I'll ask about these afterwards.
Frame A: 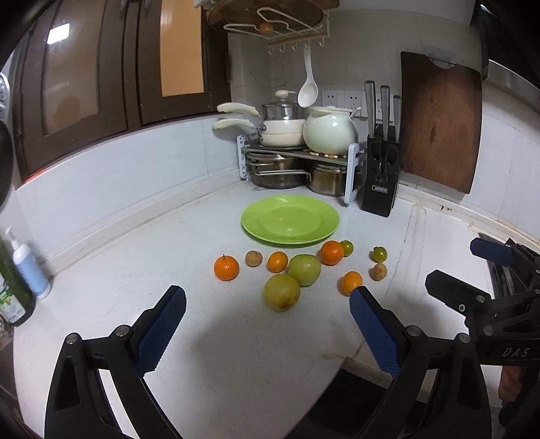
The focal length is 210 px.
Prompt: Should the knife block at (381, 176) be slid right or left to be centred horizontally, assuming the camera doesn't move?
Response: left

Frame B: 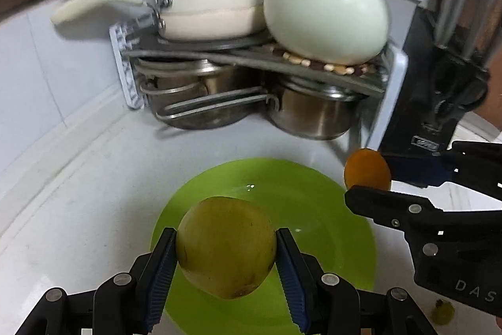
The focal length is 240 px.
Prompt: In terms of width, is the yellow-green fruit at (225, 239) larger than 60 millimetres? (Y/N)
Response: N

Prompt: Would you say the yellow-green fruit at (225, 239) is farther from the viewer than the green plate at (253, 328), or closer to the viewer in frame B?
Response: closer

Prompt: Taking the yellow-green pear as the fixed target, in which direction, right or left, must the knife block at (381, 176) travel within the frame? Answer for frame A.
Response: left

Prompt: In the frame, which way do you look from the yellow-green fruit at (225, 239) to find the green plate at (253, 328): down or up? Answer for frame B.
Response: down

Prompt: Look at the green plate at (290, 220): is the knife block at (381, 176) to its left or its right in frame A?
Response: right

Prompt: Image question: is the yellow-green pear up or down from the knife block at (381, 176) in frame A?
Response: down

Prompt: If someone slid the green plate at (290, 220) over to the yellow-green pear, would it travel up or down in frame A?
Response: down

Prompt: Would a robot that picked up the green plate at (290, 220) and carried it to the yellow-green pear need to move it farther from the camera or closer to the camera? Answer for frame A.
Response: closer

